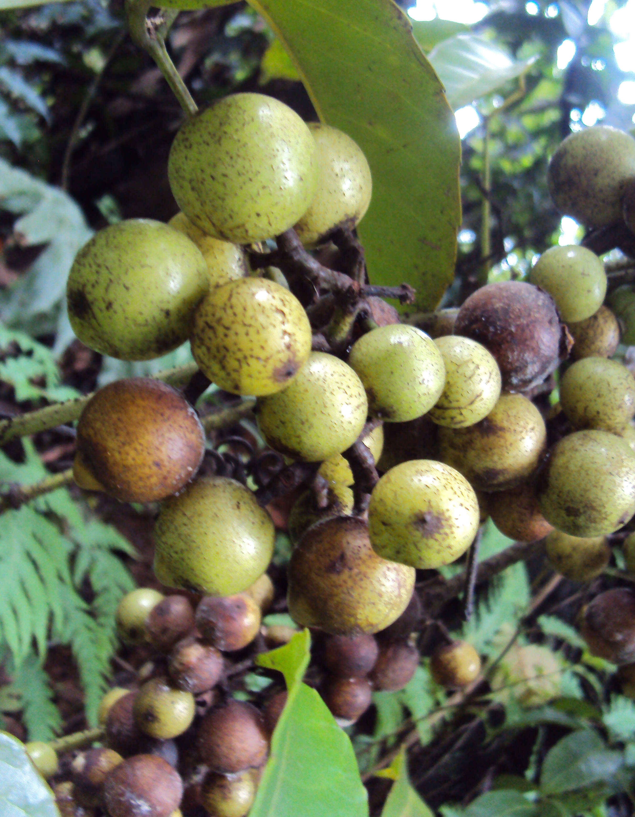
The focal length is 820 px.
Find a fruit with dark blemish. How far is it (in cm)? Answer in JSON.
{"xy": [135, 290], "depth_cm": 13.5}
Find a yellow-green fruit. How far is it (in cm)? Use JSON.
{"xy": [244, 168], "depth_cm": 13.3}
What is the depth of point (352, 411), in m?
0.141
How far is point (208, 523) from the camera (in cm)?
14.7
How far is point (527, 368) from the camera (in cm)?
16.7
